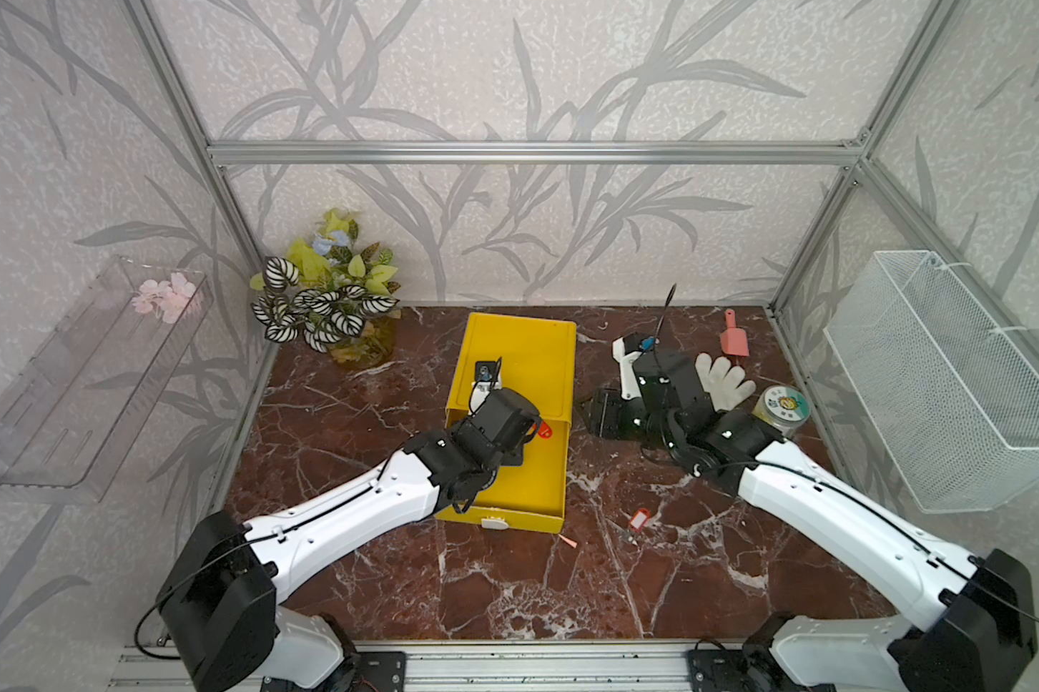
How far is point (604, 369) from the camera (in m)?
1.121
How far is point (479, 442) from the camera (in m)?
0.616
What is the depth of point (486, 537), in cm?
88.6
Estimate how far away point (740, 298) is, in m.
1.272
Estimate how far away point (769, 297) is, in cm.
126.0
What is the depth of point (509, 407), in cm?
60.6
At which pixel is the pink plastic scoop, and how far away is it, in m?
(735, 343), 1.132 m
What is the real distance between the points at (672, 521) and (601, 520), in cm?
12.3
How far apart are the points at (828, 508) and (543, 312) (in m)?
0.815
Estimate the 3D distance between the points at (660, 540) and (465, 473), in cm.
47.5
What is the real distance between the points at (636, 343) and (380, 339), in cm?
60.5
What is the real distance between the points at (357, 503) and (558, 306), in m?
0.827
